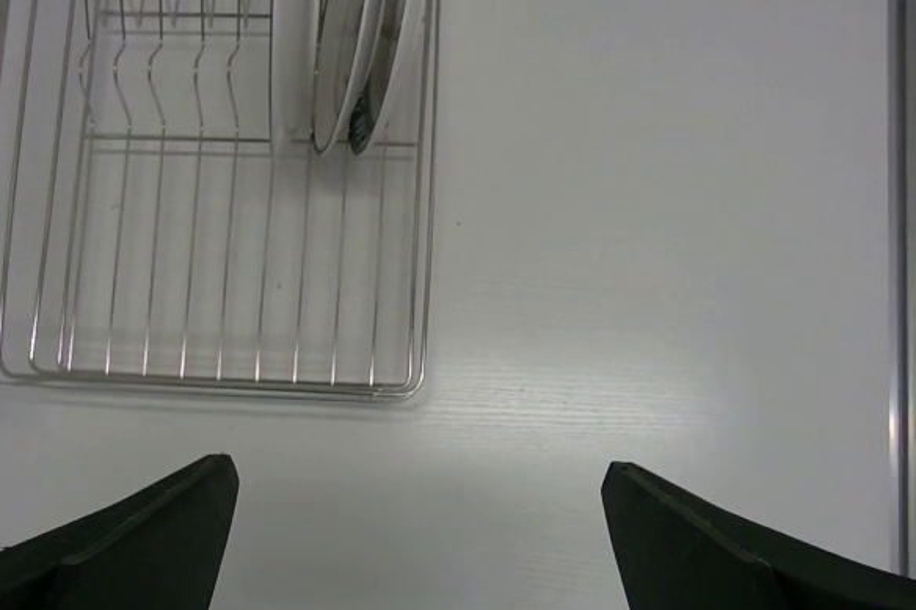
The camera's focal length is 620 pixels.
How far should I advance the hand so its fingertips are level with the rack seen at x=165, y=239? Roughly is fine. 35 centimetres
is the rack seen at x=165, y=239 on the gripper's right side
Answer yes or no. no
